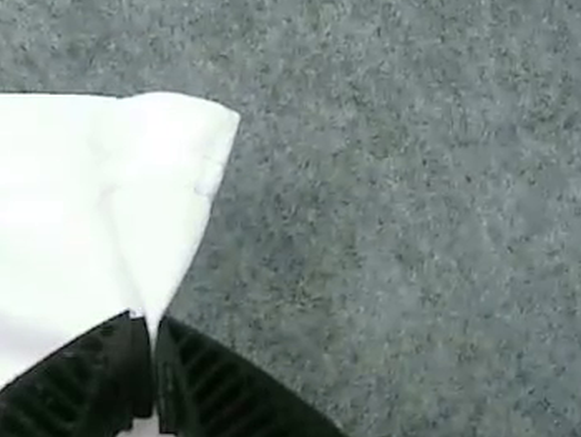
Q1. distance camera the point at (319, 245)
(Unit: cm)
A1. About 23.5 cm

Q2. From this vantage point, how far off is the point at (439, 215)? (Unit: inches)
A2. About 9.8 in

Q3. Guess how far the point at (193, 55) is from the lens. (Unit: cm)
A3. About 22.7 cm

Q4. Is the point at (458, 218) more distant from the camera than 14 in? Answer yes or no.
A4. No

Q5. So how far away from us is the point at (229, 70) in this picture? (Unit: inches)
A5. About 9.1 in

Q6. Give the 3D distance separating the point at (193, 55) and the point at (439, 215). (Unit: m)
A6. About 0.093 m

